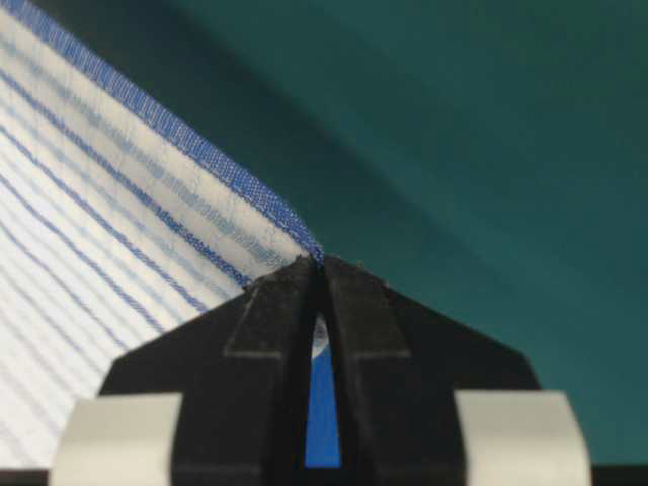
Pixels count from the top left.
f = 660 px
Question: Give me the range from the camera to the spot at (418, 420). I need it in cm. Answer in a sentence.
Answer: It's about 7.7 centimetres away.

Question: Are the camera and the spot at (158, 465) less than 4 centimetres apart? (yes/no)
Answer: no

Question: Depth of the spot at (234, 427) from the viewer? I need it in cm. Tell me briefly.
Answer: 7.7 centimetres from the camera.

